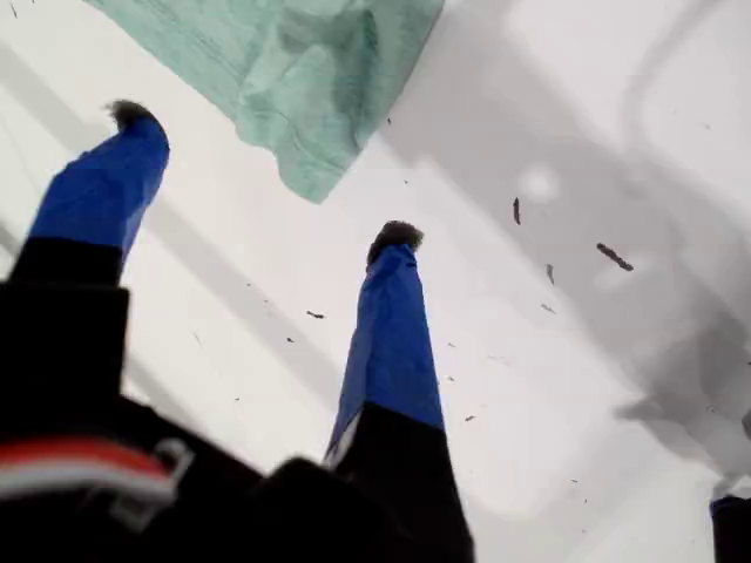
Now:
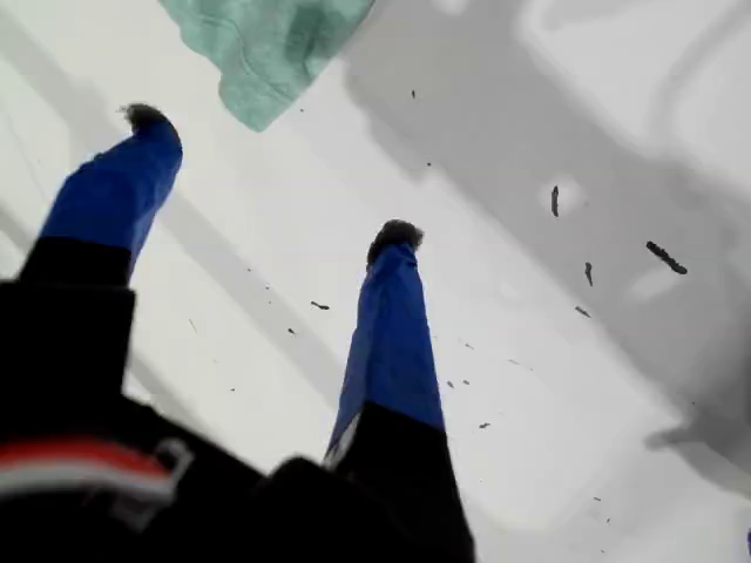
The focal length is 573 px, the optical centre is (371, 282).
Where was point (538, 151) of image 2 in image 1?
[503, 167]
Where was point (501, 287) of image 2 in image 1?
[479, 289]
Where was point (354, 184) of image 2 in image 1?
[344, 202]
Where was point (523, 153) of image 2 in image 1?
[491, 169]
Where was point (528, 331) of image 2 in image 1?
[504, 327]
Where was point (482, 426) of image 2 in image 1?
[468, 419]
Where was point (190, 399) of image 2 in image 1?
[193, 412]
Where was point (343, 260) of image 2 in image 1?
[336, 272]
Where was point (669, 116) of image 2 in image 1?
[610, 134]
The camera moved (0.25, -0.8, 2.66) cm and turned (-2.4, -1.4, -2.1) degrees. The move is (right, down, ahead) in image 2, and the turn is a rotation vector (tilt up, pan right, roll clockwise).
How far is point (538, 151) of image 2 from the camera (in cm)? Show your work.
Same point in image 1: (503, 167)
Lens distortion: small
Without the rotation = (503, 167) rotated by (2.4, 1.4, 2.1) degrees = (524, 146)
Parallax in x = 524 - 538 = -14 px
Pixels from centre = 524 - 371 = 153 px
Depth = (focal length · move right - pixels from centre · move ahead) / parallax = (573 · 0.25 - 153 · 2.66) / (-14) = (143.25 - 406.98) / (-14) = -263.73 / (-14) = 18.8 cm
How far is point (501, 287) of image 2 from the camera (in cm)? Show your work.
Same point in image 1: (479, 289)
Lens distortion: small
Without the rotation = (479, 289) rotated by (2.4, 1.4, 2.1) degrees = (494, 269)
Parallax in y = 269 - 287 = -18 px
Pixels from centre = 269 - 282 = -13 px
Depth = (focal length · move down - pixels from centre · move ahead) / parallax = (573 · (-0.8) - (-13) · 2.66) / (-18) = (-458.4 - (-34.58)) / (-18) = -423.82 / (-18) = 23.5 cm
